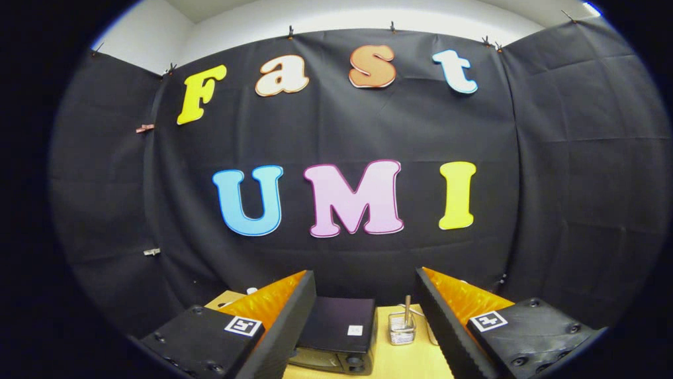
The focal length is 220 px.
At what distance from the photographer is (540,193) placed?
645 mm

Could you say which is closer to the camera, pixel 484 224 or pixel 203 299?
pixel 484 224

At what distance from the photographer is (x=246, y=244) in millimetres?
892

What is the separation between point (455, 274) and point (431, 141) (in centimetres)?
68.1

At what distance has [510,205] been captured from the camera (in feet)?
2.51

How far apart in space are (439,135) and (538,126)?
527mm

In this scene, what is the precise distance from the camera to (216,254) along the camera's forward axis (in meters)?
0.89

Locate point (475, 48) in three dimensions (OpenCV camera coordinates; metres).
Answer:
(0.726, -0.895, 0.753)

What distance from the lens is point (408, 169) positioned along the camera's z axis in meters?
0.80

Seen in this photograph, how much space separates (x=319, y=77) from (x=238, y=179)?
0.61 metres

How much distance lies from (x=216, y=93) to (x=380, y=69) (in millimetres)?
803

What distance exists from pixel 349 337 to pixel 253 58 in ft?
4.16

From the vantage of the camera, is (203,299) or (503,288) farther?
(203,299)

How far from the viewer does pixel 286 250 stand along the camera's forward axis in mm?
871

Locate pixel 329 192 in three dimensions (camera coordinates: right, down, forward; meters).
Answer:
(-0.029, 0.013, 0.836)

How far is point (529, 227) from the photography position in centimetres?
68.9

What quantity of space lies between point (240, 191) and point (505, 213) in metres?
1.20

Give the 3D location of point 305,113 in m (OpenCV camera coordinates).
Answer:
(-0.135, -0.351, 0.832)

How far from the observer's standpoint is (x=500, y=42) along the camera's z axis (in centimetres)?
73.7

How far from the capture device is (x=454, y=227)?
789mm
